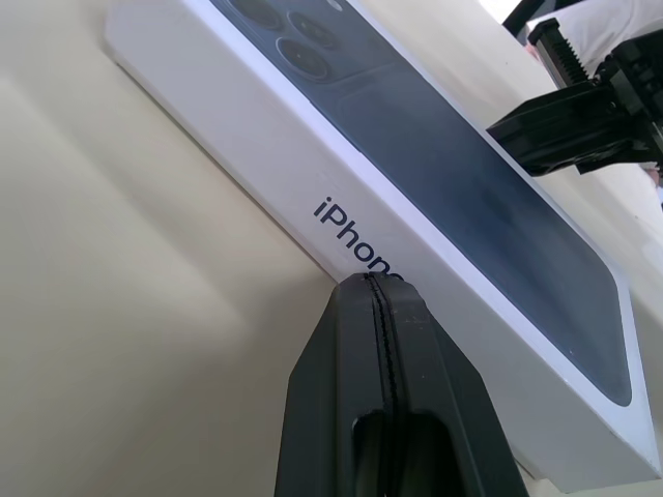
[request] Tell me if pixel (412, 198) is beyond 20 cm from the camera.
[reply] nope
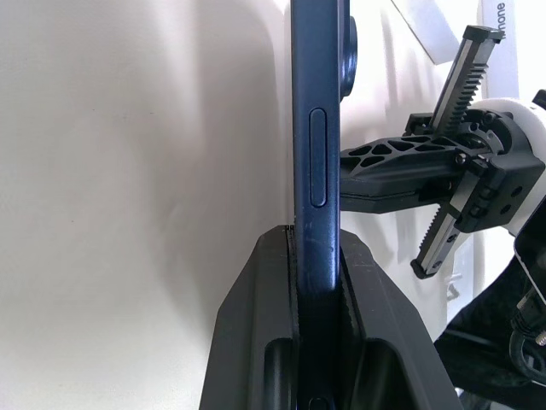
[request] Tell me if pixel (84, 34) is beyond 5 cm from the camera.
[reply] yep
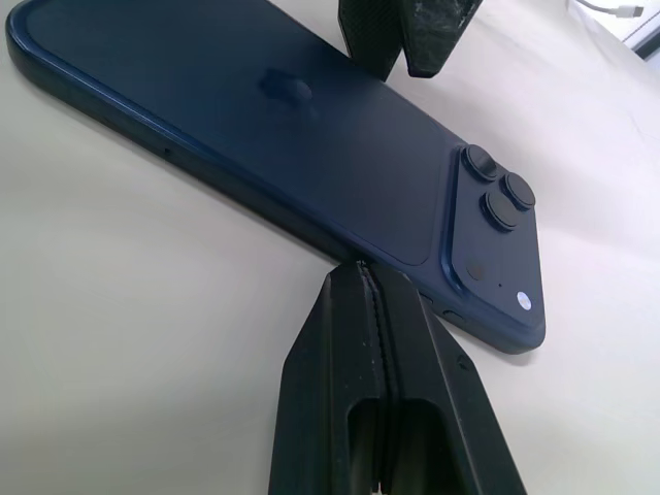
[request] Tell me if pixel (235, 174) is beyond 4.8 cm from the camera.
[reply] yep
